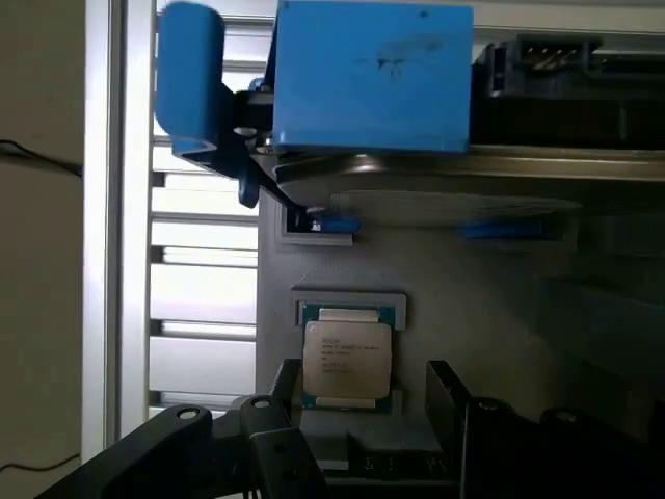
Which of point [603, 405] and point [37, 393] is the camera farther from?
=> point [37, 393]
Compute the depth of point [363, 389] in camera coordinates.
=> 194 mm
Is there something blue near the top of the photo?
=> Yes, there are blue parts near the top.
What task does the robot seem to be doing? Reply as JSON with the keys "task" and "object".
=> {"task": "picking up or placing a computer chip", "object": "CPU"}
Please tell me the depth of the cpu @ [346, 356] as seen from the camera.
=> 193 mm
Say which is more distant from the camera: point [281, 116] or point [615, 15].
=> point [615, 15]
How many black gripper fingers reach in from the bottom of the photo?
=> Two black gripper fingers reach in from the bottom.
